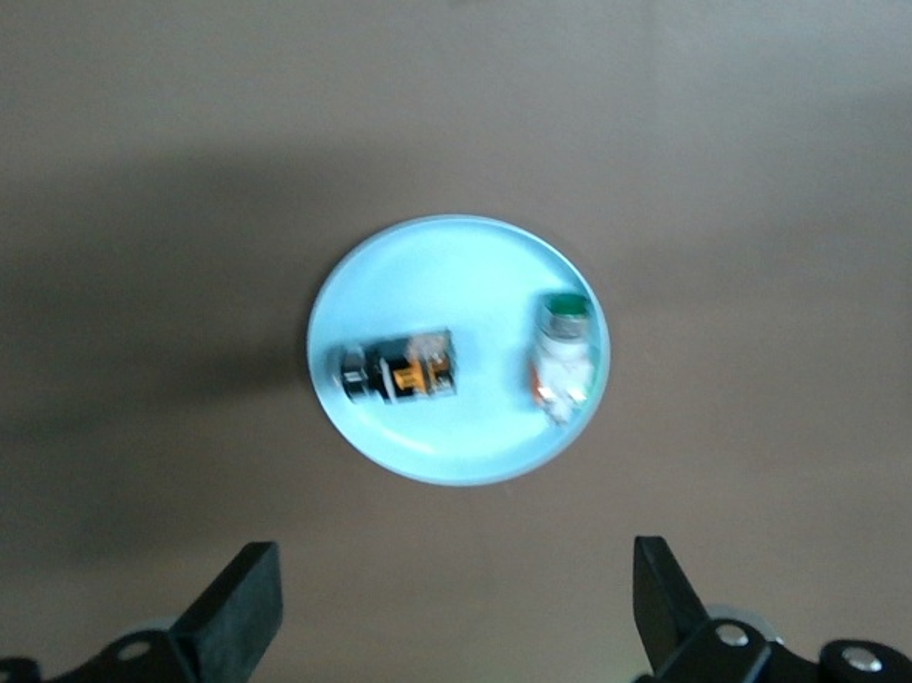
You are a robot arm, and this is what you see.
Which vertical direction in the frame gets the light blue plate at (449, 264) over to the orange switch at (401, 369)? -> Down
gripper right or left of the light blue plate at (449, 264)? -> Right
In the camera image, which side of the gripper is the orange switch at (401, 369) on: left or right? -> Left
